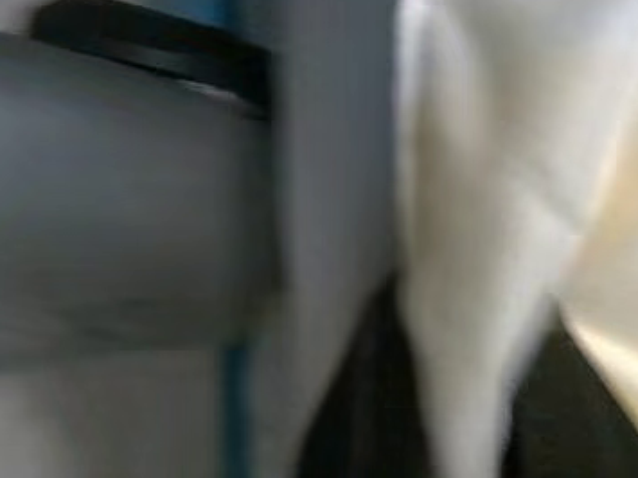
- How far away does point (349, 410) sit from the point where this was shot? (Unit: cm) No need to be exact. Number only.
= 7
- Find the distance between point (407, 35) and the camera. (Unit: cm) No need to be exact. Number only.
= 7
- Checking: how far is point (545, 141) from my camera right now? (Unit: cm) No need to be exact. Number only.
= 7
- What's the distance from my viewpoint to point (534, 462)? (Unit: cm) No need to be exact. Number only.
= 7
